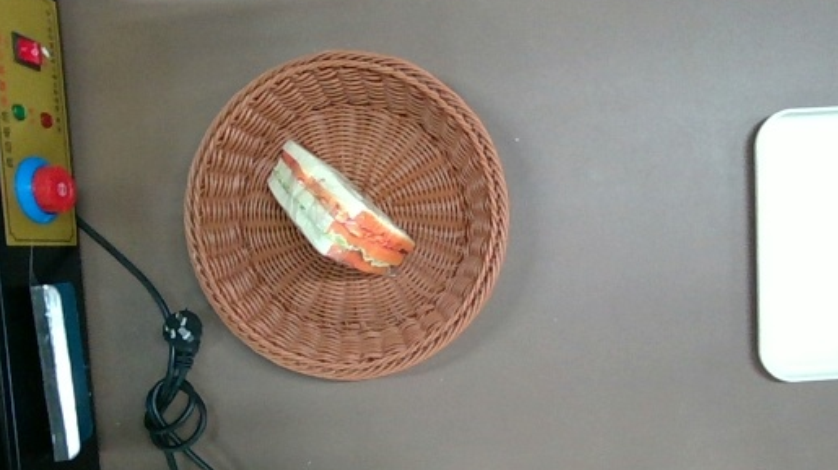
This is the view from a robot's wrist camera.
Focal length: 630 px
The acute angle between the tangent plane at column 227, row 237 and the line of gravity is 38 degrees.
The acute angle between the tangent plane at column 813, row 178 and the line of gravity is 89 degrees.
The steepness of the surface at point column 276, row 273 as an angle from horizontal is 6 degrees.
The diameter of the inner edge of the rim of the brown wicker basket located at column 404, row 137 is 0.27 metres.
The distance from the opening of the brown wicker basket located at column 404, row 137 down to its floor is 0.04 metres.
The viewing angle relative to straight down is 4 degrees.
